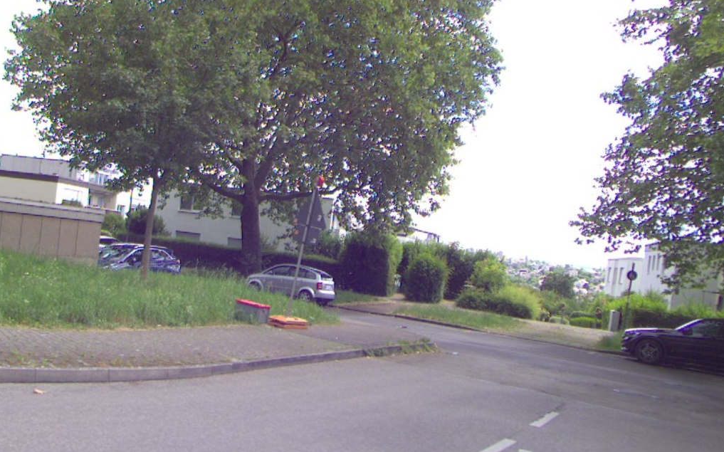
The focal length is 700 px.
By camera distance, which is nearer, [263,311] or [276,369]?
[276,369]

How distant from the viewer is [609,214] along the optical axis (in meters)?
27.0

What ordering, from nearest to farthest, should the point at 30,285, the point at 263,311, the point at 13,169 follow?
the point at 30,285 < the point at 263,311 < the point at 13,169

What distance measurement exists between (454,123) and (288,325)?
66.4 feet

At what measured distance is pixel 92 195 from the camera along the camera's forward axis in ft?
216

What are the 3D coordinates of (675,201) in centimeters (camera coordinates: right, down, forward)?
(967, -70, 2338)

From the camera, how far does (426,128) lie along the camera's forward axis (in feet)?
87.4

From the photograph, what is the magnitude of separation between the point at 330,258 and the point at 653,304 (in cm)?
1692

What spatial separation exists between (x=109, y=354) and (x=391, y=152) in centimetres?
2279

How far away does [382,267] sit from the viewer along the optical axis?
121 ft

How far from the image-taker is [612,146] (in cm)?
2732

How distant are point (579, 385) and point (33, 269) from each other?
401 inches

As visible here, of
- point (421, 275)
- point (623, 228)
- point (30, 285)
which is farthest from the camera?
point (421, 275)

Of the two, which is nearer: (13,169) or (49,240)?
(49,240)

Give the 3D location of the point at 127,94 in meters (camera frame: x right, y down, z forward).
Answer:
(-4.52, -2.44, 13.13)

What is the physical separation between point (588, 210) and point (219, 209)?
855 inches

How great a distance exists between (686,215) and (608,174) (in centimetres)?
486

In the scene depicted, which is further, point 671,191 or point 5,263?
point 671,191

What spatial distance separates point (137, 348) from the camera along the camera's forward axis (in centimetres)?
863

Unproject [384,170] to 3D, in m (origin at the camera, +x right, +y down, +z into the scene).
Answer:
(0.89, -2.27, 30.52)

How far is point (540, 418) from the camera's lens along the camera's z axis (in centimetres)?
910

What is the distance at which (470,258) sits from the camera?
137ft

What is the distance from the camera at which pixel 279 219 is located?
125ft
